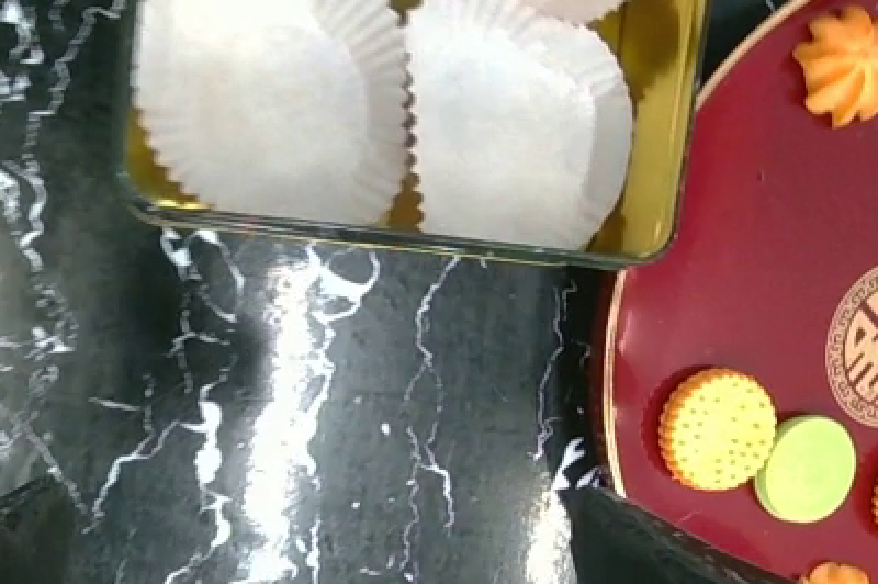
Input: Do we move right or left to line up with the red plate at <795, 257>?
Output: Right
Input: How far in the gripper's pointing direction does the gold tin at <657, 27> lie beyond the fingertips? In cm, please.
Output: 19.7 centimetres
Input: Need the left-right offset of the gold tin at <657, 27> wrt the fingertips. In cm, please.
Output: 10.8 centimetres right
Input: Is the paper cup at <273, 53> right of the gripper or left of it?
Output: Left
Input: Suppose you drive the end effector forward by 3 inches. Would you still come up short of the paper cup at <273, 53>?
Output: Yes
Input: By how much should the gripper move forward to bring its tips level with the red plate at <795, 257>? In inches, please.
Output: 7.1 inches
